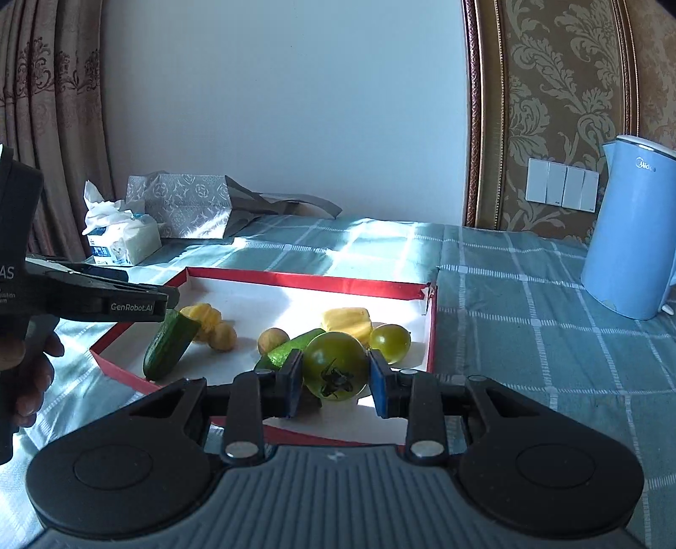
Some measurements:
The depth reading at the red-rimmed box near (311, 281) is 35 centimetres.
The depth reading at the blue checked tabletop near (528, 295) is 35 centimetres.
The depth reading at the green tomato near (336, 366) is 12 centimetres.
